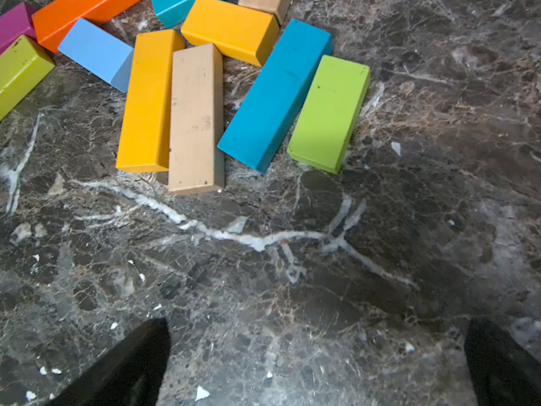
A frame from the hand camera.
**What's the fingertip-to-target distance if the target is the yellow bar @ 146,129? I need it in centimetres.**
15.9

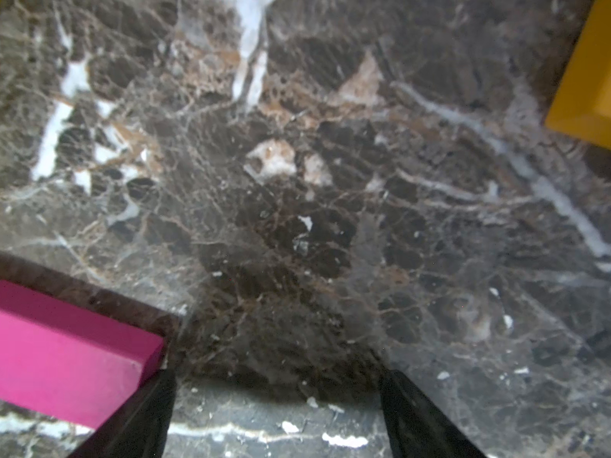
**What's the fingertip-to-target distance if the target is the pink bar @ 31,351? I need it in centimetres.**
7.9

